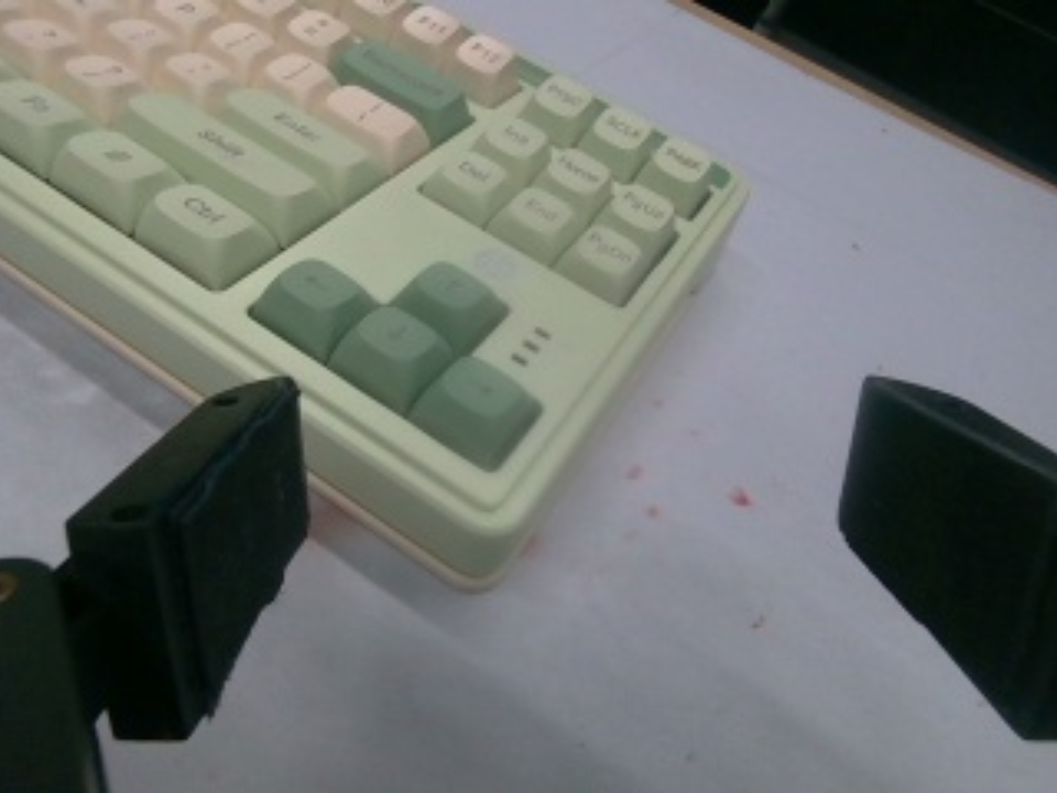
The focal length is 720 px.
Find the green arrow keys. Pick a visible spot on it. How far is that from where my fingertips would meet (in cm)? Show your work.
Where the fingertips would meet: pixel (574, 438), depth: about 11.2 cm
Green arrow keys: pixel (398, 345), depth: about 13.4 cm
Forward = object depth - fingertip depth = 13.4 - 11.2 = 2.2 cm
Right of the fingertips: about -3.1 cm
Down from the fingertips: about -1.6 cm
Distance = sqrt(forward^2 + right^2 + down^2) = sqrt(2.2^2 + (-3.1)^2 + (-1.6)^2) = 4.1 cm
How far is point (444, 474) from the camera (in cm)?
12.8
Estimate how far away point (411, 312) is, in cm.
14.5
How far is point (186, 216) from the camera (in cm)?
14.1
